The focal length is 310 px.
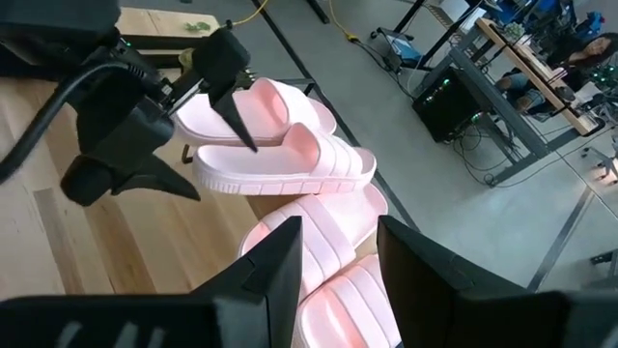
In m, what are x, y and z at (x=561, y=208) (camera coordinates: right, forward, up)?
(2.599, 3.277, -0.361)

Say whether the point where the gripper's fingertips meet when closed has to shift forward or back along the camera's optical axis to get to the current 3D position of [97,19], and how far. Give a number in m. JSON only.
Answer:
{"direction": "forward", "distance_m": 0.092}

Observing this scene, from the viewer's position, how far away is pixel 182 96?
0.263 meters

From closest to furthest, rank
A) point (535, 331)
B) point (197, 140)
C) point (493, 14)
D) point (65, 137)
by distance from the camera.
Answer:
point (535, 331) < point (197, 140) < point (65, 137) < point (493, 14)

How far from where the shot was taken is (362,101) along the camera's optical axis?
2.612 meters

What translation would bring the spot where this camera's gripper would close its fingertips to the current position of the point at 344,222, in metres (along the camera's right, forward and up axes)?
(0.024, 0.268, -0.040)

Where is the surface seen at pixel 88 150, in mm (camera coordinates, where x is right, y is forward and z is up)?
(-166, 227, 17)

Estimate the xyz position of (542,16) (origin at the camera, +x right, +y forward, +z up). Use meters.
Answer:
(2.105, 2.880, 1.461)

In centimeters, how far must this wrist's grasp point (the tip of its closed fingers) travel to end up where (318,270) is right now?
23.4

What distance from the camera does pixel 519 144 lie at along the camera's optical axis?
2.708m

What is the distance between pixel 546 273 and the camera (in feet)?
8.133

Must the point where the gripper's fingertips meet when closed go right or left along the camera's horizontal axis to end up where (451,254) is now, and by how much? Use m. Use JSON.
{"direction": "right", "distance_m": 0.023}

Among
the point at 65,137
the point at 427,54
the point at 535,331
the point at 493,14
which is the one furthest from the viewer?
the point at 427,54

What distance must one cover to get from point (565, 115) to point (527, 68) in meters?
0.459

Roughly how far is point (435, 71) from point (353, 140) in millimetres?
1245

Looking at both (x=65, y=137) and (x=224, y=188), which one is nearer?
(x=224, y=188)

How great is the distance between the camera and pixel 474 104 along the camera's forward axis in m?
2.522

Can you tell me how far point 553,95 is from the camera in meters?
2.315

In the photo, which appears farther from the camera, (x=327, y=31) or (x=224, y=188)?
(x=327, y=31)

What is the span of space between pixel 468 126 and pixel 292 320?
2.957m

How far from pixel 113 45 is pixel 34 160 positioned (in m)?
0.333

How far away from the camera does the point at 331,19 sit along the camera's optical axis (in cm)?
317.9

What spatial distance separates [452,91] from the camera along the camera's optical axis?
2.650 meters

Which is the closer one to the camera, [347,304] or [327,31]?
[347,304]

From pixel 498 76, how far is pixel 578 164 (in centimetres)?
234.4

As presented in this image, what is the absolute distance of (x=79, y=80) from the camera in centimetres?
21.8

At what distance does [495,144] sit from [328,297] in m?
3.163
